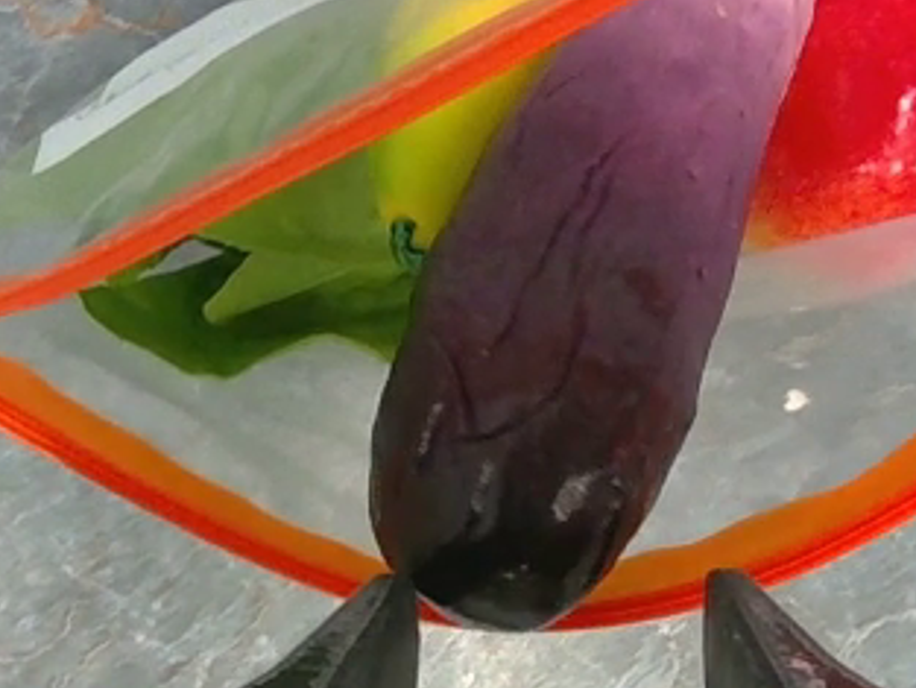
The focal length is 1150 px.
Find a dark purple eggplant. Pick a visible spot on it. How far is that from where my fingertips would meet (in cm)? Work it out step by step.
Where the fingertips would meet: at (555, 596), depth ≈ 14.9 cm
Dark purple eggplant: at (539, 399), depth ≈ 12.8 cm
Ahead = object depth - fingertip depth = 12.8 - 14.9 = -2.1 cm
Right of the fingertips ≈ -0.1 cm
Down from the fingertips ≈ -2.5 cm
Total distance = √(ahead² + right² + down²) = √((-2.1)² + (-0.1)² + (-2.5)²) = 3.3 cm
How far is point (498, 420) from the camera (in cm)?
12.6
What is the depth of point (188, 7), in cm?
27.2
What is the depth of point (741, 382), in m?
0.33
